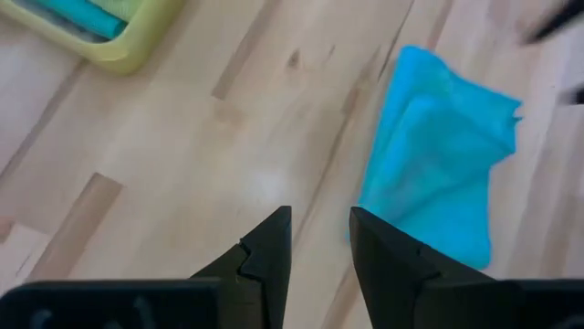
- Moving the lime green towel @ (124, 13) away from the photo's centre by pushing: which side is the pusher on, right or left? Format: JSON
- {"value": "right"}
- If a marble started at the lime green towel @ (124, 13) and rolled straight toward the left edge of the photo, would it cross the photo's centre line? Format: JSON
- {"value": "no"}
